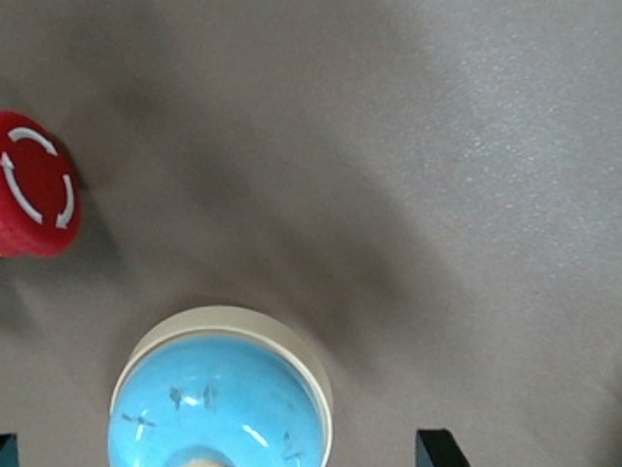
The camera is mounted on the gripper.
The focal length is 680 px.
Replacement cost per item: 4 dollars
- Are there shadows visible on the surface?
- Yes, there are.
- need distance the red emergency-stop button at (16, 185) to pixel (110, 197)
[mm] Tell me briefly.
- That's roughly 33 mm.
- Camera-to-pixel (194, 166) range in mm? Tell me briefly.
- 181 mm.
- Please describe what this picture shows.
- The picture shows a greyish-brown surface with a red button bearing white curved arrows at the left edge, a round object with a blue face and a cream rim at the bottom, and small dark parts at the lower edge.
- Which one is less deep in the scene, the red emergency-stop button at (16, 185) or pixel (486, 277)? Tell me briefly.
- The red emergency-stop button at (16, 185) is closest.
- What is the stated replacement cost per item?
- The stated replacement cost is 4 dollars per item.
